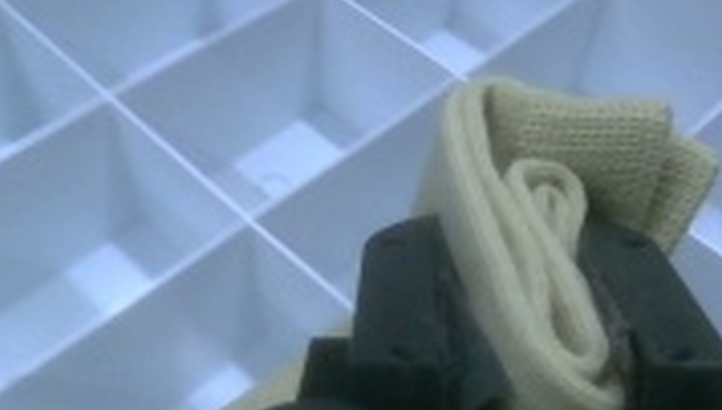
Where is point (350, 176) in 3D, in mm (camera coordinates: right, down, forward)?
(-2, -8, 252)

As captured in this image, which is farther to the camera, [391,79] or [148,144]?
[391,79]

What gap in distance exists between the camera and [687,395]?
72mm

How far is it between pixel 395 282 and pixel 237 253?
0.488ft

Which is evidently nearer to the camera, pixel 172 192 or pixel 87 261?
pixel 172 192

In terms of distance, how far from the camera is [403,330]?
0.254 feet

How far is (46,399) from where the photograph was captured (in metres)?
0.21

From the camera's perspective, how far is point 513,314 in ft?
0.27

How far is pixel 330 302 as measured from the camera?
21.7 centimetres

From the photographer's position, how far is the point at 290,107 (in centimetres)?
31.4

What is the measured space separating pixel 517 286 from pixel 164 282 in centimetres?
14.8

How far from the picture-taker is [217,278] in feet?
0.76

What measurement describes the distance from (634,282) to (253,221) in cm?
15.4

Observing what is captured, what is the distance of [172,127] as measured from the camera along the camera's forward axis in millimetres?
280

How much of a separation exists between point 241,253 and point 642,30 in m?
0.16

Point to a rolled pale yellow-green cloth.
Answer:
(557, 249)

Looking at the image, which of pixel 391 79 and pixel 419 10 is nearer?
pixel 391 79

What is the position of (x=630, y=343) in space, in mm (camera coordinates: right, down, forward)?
(24, 12, 78)
